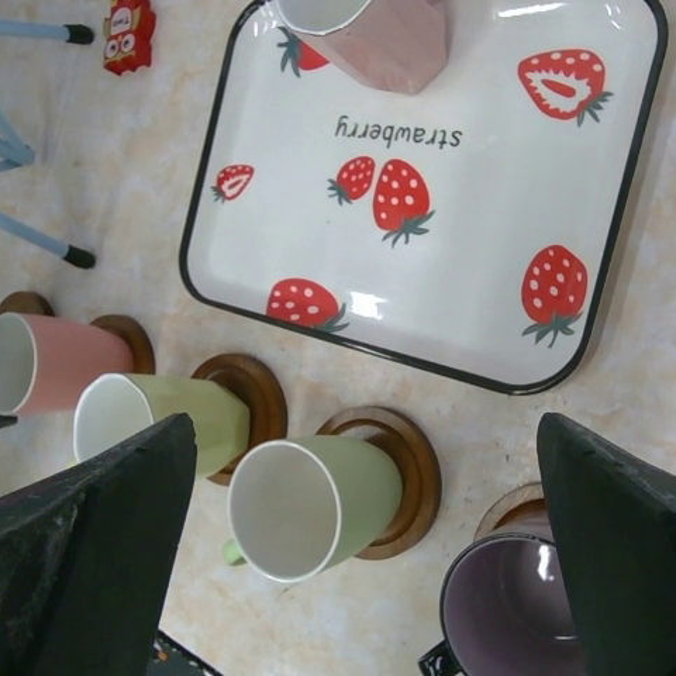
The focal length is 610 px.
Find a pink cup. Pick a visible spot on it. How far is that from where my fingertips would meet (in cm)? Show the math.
Where the fingertips would meet: at (365, 426), depth ≈ 14.9 cm
Pink cup: at (44, 352), depth ≈ 48.4 cm
Forward = object depth - fingertip depth = 48.4 - 14.9 = 33.5 cm
Right of the fingertips ≈ -26.6 cm
Down from the fingertips ≈ -1.2 cm
Straight-line distance = √(forward² + right² + down²) = √(33.5² + (-26.6)² + (-1.2)²) = 42.8 cm
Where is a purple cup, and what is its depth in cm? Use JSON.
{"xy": [503, 599], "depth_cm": 37.7}
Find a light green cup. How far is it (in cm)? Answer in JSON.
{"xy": [126, 400], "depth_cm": 43.0}
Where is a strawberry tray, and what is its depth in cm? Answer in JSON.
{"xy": [404, 218], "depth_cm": 44.9}
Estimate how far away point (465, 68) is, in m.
0.432
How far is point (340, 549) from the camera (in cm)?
34.2
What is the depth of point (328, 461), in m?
0.349
